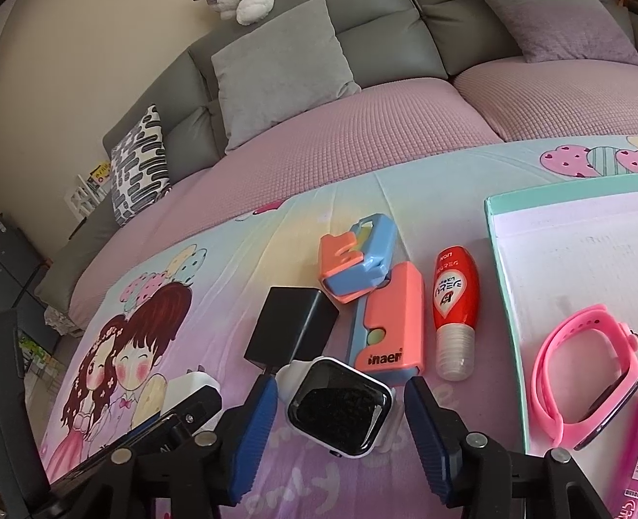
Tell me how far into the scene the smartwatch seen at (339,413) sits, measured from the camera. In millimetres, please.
102
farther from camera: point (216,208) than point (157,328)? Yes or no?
Yes.
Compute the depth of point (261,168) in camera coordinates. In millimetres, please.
521
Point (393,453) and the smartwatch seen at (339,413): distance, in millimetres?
42
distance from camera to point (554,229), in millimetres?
143
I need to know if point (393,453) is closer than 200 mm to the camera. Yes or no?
Yes.
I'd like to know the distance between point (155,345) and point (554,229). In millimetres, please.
360
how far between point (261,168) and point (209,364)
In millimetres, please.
394
